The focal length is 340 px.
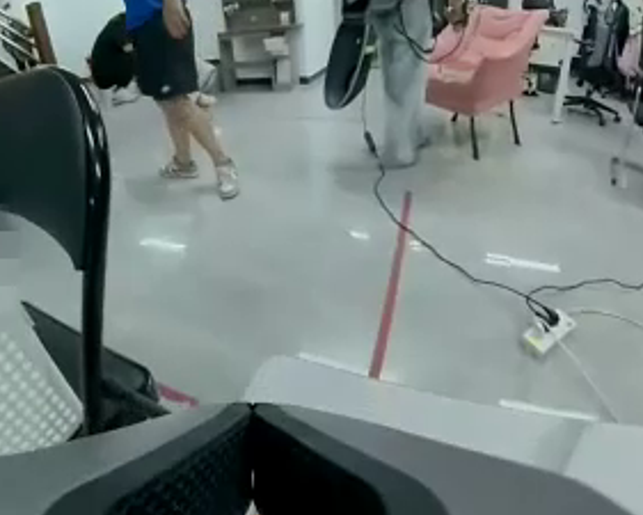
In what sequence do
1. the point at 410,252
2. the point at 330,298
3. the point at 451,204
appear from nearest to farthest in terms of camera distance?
the point at 330,298 < the point at 410,252 < the point at 451,204

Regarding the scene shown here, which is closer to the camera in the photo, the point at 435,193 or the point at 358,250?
the point at 358,250

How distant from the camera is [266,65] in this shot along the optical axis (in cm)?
361.2

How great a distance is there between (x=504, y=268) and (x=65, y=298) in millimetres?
1600

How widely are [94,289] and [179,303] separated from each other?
2.787 ft

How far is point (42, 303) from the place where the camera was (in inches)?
40.73

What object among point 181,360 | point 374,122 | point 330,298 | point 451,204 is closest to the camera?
point 181,360

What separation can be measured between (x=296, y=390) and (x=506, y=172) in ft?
6.118

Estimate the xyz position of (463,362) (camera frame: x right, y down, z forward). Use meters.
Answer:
(0.382, 0.279, 0.906)

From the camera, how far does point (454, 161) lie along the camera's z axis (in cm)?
191.1

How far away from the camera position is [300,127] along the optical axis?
2460 millimetres

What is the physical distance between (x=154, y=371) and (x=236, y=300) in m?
0.340

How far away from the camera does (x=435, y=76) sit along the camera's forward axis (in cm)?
188.9

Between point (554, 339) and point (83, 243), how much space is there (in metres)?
1.109

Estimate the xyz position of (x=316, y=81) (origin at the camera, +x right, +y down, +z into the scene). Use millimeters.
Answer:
(-2, -2070, 3802)

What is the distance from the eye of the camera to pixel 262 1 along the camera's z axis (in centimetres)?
316.7

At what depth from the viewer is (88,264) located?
0.259 meters

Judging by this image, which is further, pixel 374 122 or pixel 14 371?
pixel 374 122

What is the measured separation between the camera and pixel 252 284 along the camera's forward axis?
1.147 metres

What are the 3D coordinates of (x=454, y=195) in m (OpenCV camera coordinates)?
(0.628, -0.282, 1.602)

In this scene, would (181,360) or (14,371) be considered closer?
(14,371)

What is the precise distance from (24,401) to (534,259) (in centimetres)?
146.5

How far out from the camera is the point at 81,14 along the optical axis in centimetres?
355.5
